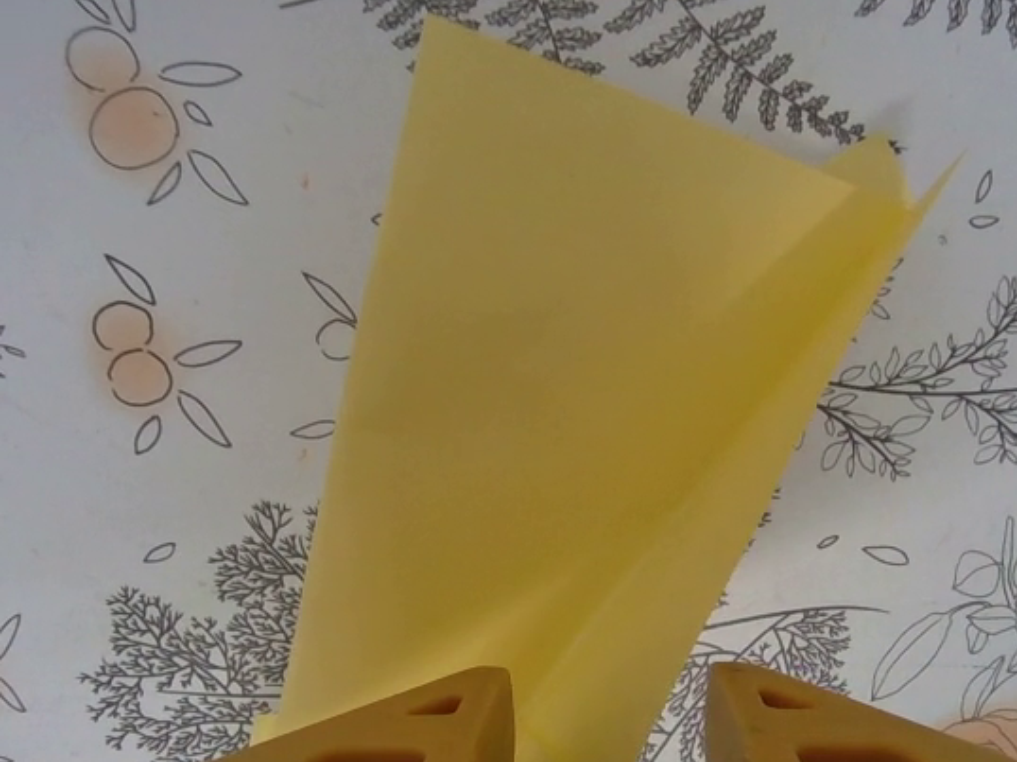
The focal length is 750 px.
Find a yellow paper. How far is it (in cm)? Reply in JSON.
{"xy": [619, 295], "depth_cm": 11.7}
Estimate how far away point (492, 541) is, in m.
0.123
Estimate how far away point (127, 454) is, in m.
0.118
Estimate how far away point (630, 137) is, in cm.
11.4
